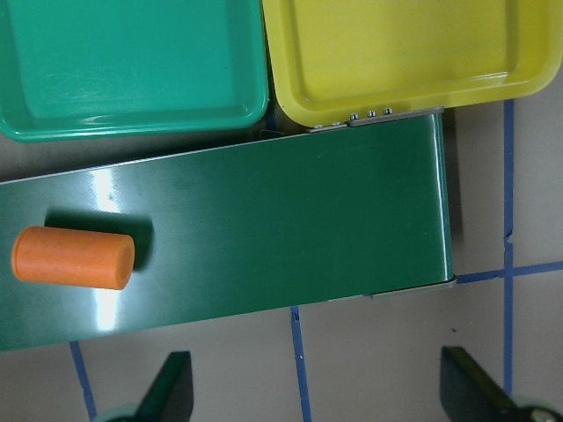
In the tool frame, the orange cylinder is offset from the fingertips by 20.2cm to the left, 0.8cm up and 16.8cm forward.
